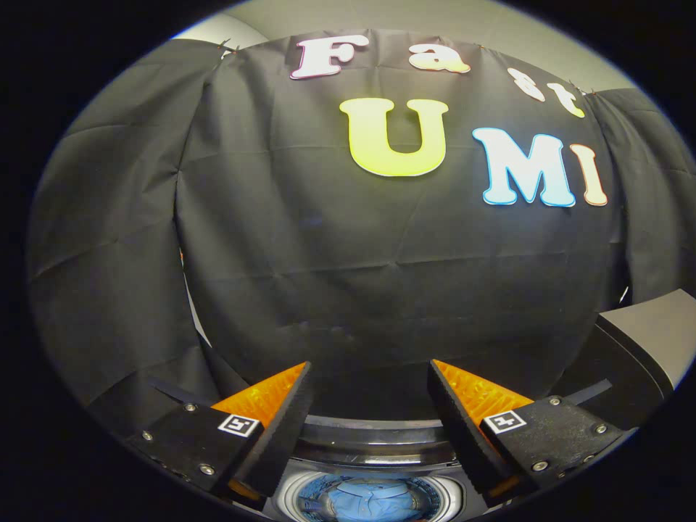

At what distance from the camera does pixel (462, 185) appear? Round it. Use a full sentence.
Pixel (462, 185) sits 59 centimeters from the camera.
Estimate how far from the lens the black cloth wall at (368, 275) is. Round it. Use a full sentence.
The camera is separated from the black cloth wall at (368, 275) by 65 centimeters.
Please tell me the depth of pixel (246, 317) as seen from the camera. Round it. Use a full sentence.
The photo places pixel (246, 317) at a depth of 61 centimeters.
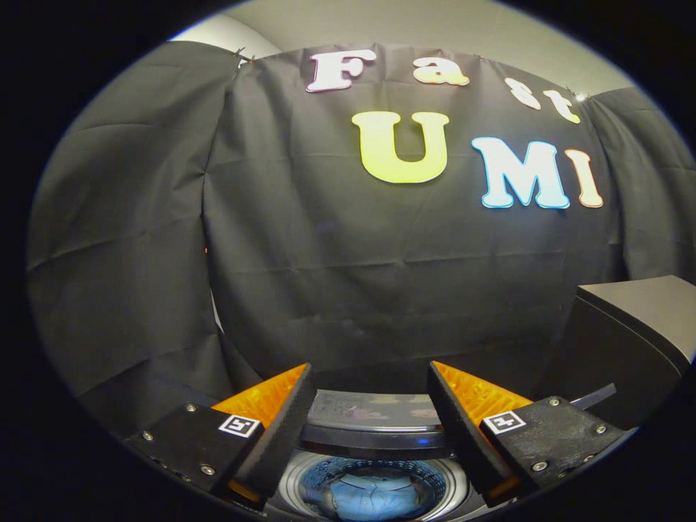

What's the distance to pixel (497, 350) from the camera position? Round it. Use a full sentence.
The estimated depth of pixel (497, 350) from the camera is 71 centimeters.
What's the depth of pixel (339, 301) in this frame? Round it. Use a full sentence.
The scene depth at pixel (339, 301) is 72 centimeters.
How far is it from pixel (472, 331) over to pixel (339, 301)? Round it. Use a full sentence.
Pixel (472, 331) and pixel (339, 301) are 48 centimeters apart.
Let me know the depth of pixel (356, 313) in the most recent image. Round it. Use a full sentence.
Along the camera's viewing axis, pixel (356, 313) in the most recent image is 73 centimeters out.
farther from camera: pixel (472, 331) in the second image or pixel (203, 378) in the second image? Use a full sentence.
Between pixel (472, 331) in the second image and pixel (203, 378) in the second image, the greater distance from the camera belongs to pixel (472, 331) in the second image.
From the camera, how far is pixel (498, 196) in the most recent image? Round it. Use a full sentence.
Pixel (498, 196) in the most recent image is at a depth of 64 centimeters.
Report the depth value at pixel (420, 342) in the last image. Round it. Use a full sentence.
The estimated depth of pixel (420, 342) in the last image from the camera is 74 centimeters.
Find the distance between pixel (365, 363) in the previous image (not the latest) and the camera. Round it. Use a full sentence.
From the look of it, pixel (365, 363) in the previous image (not the latest) is 71 centimeters from the camera.
